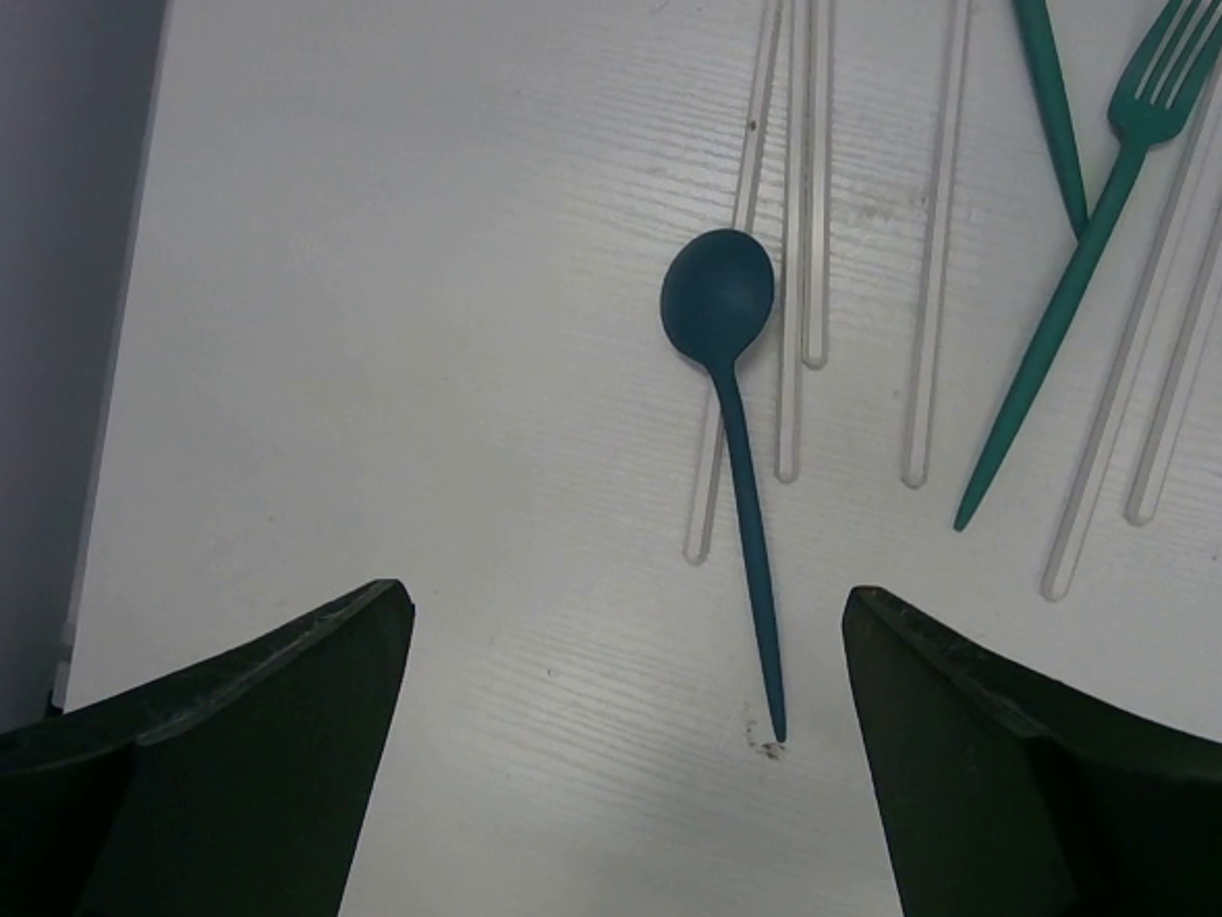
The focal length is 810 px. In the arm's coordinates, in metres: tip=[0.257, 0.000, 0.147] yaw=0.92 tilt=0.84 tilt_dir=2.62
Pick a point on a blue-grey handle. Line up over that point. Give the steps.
Blue-grey handle: pixel (727, 382)
Where the gripper would land: (695, 538)
Offset right in the image ≈ 0.011 m
Offset up in the image ≈ 0.053 m
Image right, in the arm's axes = (cos(yaw), sin(yaw)) = (cos(0.92), sin(0.92)) = (0.606, 0.796)
Image up, in the arm's axes = (-sin(yaw), cos(yaw)) = (-0.796, 0.606)
Move = offset right * image right + offset up * image up = 0.011 * (0.606, 0.796) + 0.053 * (-0.796, 0.606) = (-0.036, 0.041) m
Target = tip + move = (0.257, 0.000) + (-0.036, 0.041) = (0.221, 0.041) m
Distance to move = sqrt((-0.036)^2 + 0.041^2) = 0.055 m
Lined up already (within 0.02 m)? 0.055 >= 0.02, so no
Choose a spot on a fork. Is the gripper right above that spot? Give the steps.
Fork: pixel (1169, 69)
Where the gripper would land: (695, 538)
Offset right in the image ≈ 0.145 m
Offset up in the image ≈ 0.147 m
Image right, in the arm's axes = (cos(yaw), sin(yaw)) = (cos(0.92), sin(0.92)) = (0.606, 0.796)
Image up, in the arm's axes = (-sin(yaw), cos(yaw)) = (-0.796, 0.606)
Move = offset right * image right + offset up * image up = 0.145 * (0.606, 0.796) + 0.147 * (-0.796, 0.606) = (-0.029, 0.205) m
Target = tip + move = (0.257, 0.000) + (-0.029, 0.205) = (0.228, 0.205) m
Distance to move = sqrt((-0.029)^2 + 0.205^2) = 0.207 m
Lined up (within 0.02 m)? 0.207 >= 0.02, so no
